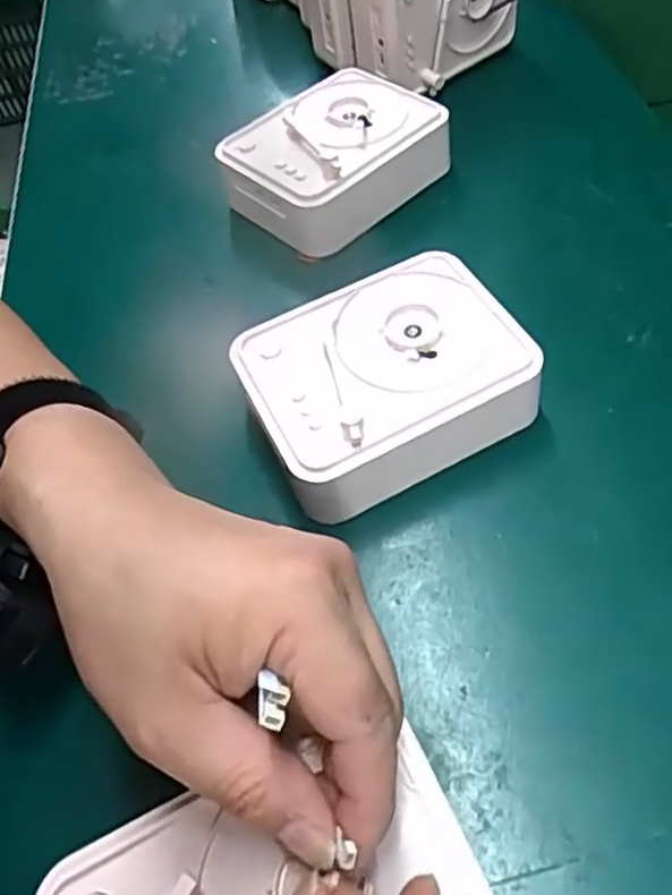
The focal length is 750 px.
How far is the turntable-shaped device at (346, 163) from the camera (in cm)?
48.1
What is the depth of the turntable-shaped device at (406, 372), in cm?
36.1
